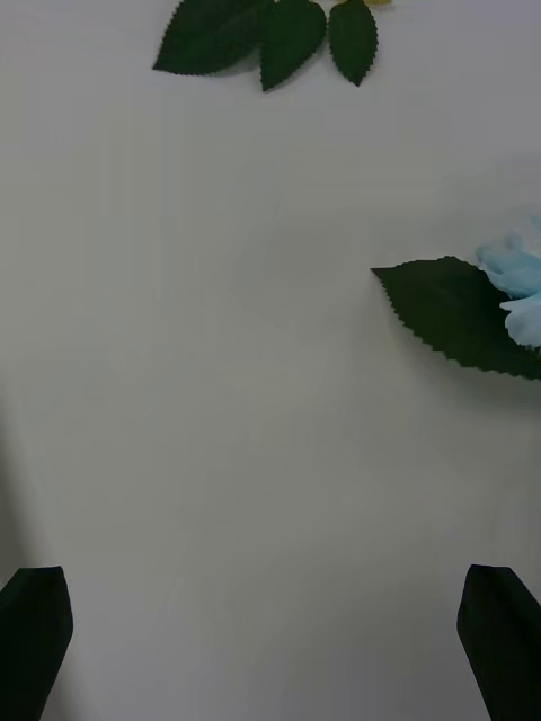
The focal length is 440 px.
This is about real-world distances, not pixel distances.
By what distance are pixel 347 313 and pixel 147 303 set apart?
0.112 meters

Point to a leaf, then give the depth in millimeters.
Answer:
(462, 316), 240 millimeters

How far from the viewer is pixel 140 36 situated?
0.256 metres

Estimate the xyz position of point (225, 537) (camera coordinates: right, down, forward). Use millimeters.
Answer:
(-23, 96, 237)

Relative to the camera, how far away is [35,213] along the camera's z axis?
247 mm

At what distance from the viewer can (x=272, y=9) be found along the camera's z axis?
250 mm

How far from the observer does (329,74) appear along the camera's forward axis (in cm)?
25.8

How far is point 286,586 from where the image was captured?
0.237 metres

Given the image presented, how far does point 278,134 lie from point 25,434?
0.220 m

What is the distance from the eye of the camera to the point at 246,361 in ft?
0.803

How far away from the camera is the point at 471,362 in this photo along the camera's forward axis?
235 millimetres

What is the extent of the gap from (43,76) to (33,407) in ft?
0.626

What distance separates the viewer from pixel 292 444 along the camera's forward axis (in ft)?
0.795

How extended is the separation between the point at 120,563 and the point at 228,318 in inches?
5.69

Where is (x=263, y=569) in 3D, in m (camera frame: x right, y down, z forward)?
(-0.003, 0.113, 0.237)
